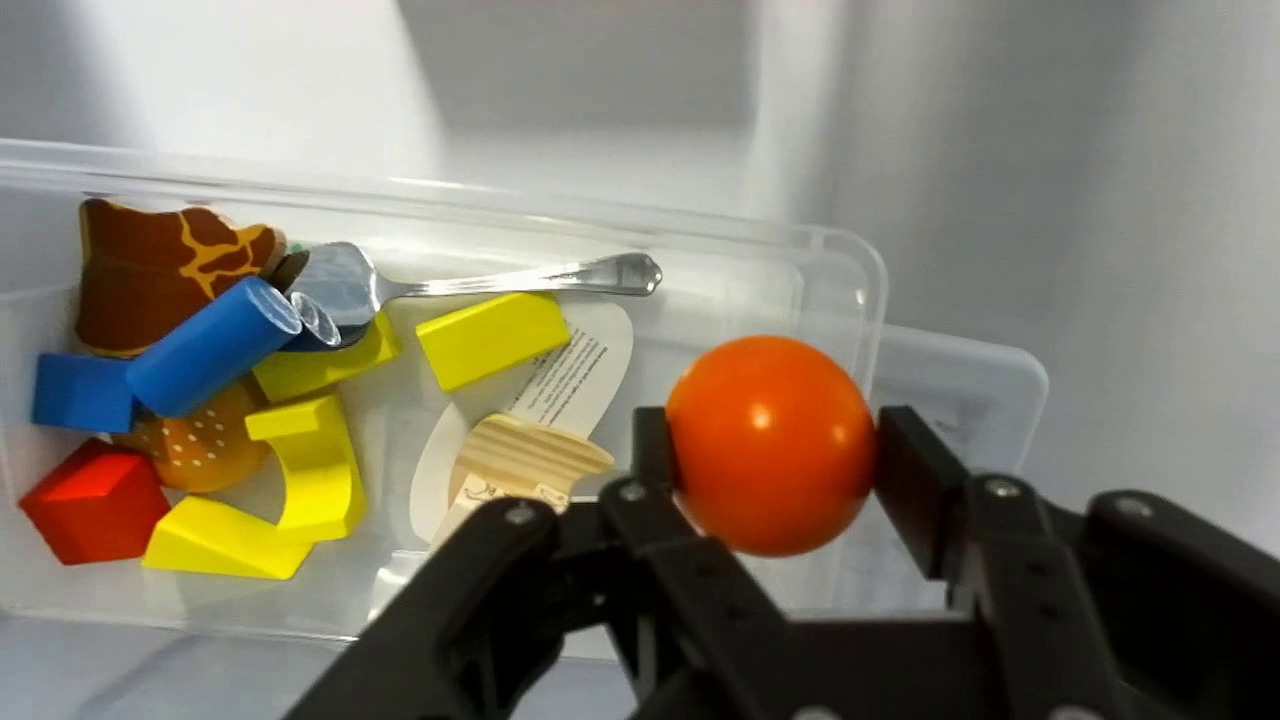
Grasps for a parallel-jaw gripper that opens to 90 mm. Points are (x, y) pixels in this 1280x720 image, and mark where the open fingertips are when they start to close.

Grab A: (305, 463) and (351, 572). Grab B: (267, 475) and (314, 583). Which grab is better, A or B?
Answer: A

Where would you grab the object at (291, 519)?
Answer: [[245, 515], [387, 519]]

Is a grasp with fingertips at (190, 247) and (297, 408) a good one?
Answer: Yes

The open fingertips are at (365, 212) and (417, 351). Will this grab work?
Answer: No

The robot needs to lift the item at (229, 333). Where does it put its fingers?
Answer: [[241, 250], [290, 387]]

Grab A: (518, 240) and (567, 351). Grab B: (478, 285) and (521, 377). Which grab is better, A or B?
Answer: B

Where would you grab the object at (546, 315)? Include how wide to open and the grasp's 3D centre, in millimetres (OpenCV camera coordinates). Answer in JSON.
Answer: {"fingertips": [[474, 276], [519, 388]], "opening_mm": 53, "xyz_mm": [-65, -13, 319]}

